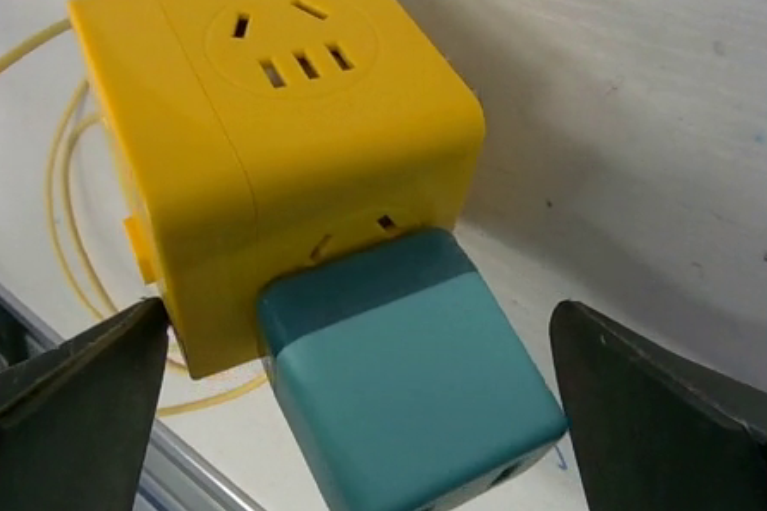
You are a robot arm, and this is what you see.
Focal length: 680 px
If objects are stored in an array ordered by image column, with index 0 at the left, which gets the last index: the yellow cube socket or the teal plug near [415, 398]? Answer in JSON.
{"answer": "the teal plug"}
Seen from the camera, does reaching the yellow cube socket from its right put the hand between the teal plug and the yellow cube socket? Answer in JSON.
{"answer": "yes"}
